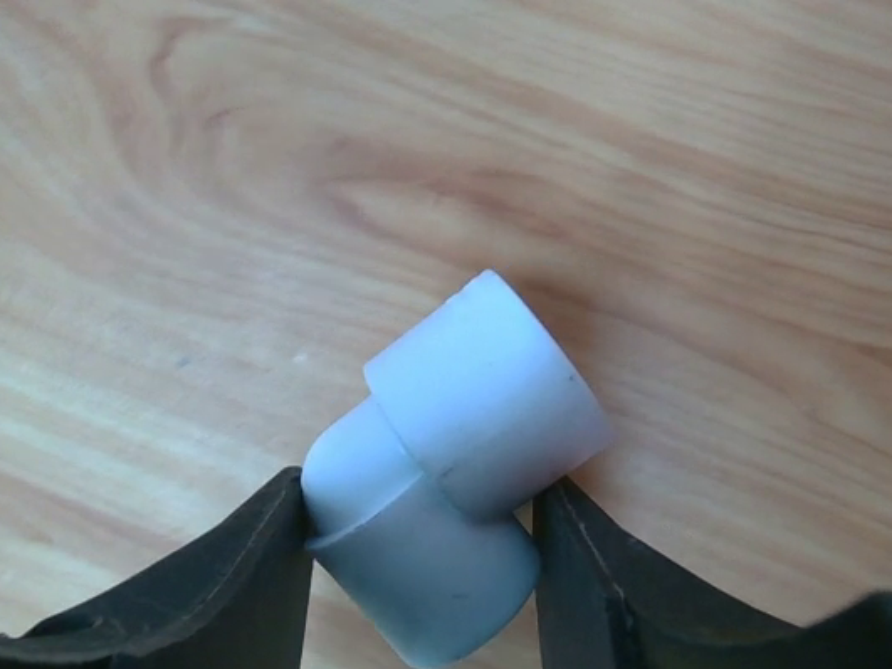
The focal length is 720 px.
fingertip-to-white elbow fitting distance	4cm.
